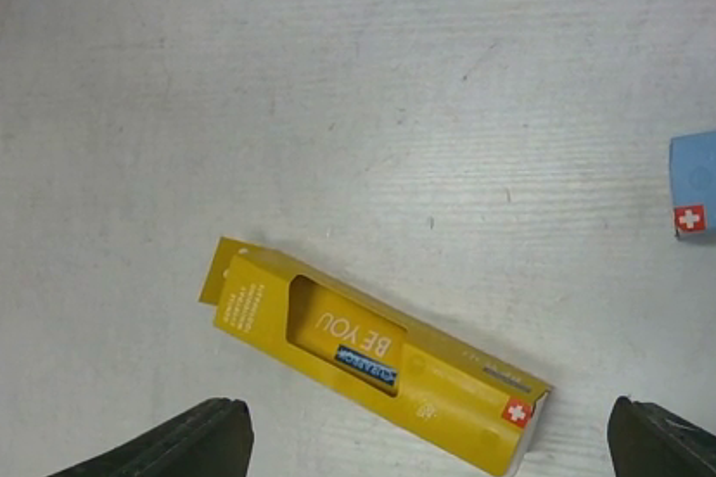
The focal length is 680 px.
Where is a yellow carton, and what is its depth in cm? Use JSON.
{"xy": [447, 393], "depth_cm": 28.9}
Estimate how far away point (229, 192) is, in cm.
36.1
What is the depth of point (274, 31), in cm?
34.5
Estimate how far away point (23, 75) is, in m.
0.404
